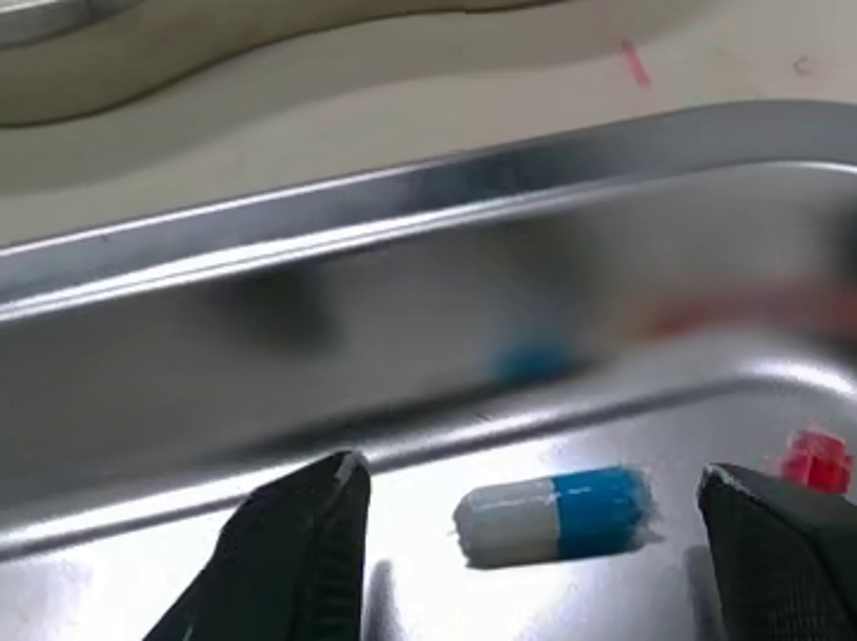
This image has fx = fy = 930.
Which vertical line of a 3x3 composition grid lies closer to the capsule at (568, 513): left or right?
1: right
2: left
1: right
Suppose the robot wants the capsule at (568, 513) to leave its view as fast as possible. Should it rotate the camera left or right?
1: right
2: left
2: left
